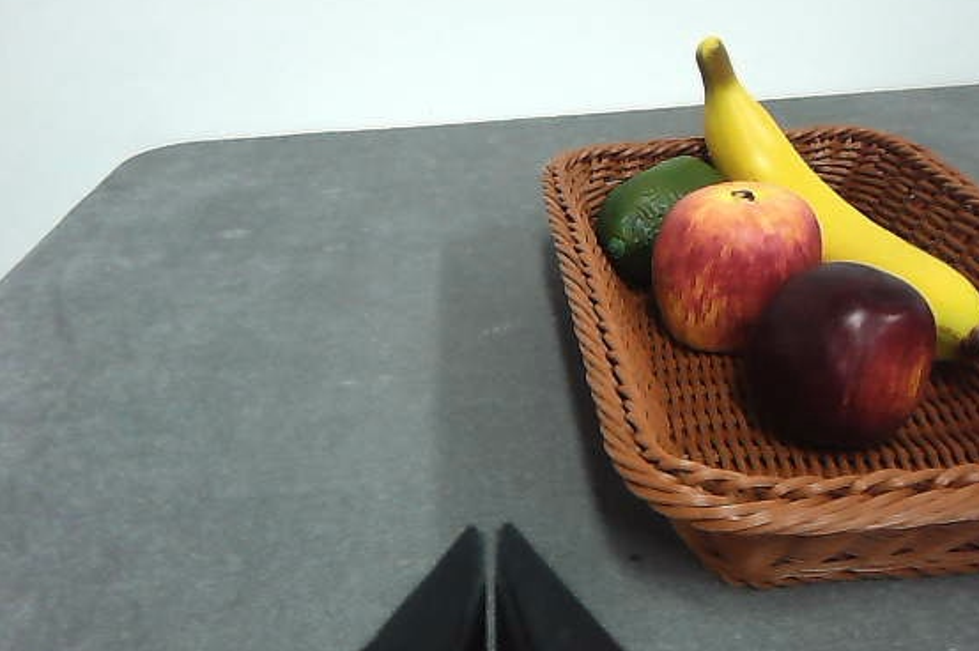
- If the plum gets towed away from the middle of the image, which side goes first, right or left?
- right
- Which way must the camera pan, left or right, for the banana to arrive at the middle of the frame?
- right
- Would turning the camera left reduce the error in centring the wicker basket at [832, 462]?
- no
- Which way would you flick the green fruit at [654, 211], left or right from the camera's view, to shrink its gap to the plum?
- right
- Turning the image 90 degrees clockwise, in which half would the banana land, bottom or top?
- bottom
